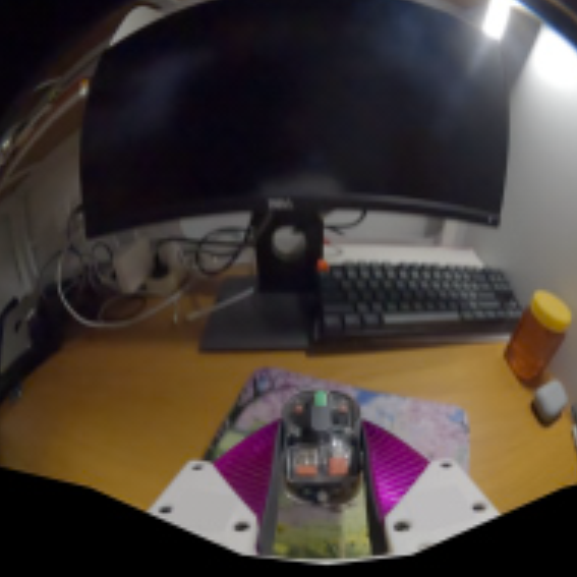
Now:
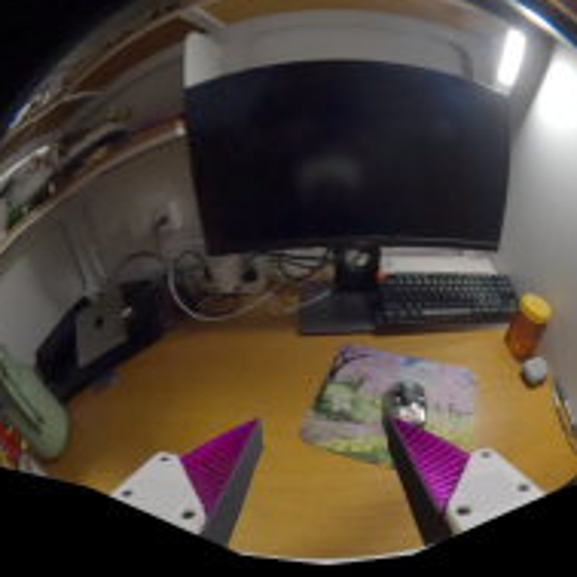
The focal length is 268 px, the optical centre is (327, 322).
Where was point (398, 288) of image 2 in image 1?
[347, 283]
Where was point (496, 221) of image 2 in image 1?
[494, 182]
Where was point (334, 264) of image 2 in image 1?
[254, 245]
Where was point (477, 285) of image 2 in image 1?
[464, 281]
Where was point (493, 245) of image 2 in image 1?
[490, 218]
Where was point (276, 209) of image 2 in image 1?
[158, 160]
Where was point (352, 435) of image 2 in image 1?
hidden
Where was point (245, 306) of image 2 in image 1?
[148, 310]
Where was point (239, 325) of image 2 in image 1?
[134, 334]
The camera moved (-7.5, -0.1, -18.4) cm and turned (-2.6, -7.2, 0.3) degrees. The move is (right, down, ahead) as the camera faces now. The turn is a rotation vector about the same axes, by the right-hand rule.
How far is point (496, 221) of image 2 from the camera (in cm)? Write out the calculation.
In image 1: (494, 182)
Lens distortion: too large to triangulate
Depth by eye ≈ 40.2 cm
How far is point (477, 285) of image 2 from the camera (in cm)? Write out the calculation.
In image 1: (464, 281)
Lens distortion: too large to triangulate
Depth by eye ≈ 54.7 cm
